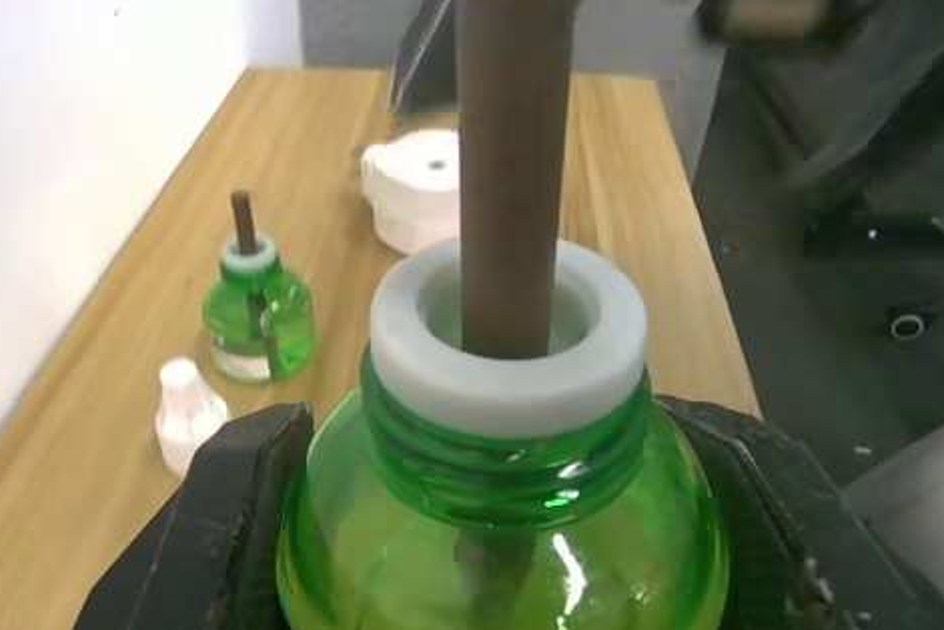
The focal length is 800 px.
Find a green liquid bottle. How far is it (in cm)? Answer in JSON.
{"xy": [261, 328], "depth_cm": 30.4}
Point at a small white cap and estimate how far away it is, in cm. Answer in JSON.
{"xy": [193, 410], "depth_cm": 27.3}
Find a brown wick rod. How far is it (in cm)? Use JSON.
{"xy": [514, 9], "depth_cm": 5.3}
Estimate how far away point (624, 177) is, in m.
0.44
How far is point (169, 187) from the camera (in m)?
0.45
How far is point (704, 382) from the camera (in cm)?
31.3
